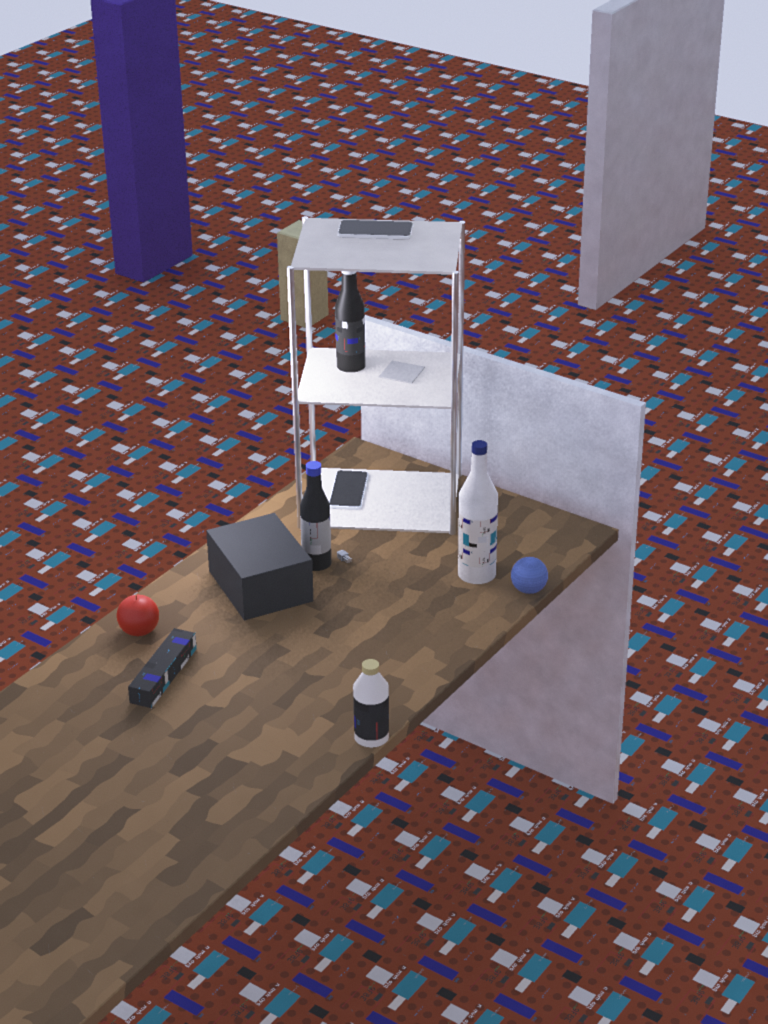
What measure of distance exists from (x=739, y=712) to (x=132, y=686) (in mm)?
1806

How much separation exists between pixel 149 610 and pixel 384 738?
1.817 feet

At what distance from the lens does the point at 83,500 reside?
561.2 cm

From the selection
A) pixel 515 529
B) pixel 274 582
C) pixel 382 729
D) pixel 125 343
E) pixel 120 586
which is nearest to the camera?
pixel 382 729

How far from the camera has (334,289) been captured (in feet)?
22.137

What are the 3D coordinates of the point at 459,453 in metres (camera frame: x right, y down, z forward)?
(0.162, -0.126, 4.196)

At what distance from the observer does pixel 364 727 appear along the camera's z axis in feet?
11.289

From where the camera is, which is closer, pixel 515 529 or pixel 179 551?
pixel 515 529

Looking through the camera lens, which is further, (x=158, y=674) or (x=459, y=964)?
(x=459, y=964)

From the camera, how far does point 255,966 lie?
407.2 cm

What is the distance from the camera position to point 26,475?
573.1 centimetres

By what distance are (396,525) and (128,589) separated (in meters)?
1.385

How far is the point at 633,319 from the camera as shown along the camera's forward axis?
6.536m

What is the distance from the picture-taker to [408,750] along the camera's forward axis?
4.658 m

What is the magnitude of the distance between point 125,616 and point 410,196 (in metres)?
4.002

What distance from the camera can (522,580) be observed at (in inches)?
150.16

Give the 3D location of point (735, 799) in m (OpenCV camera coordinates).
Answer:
(0.809, 0.662, 4.499)

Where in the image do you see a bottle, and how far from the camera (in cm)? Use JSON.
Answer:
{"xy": [478, 521], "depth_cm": 380.5}
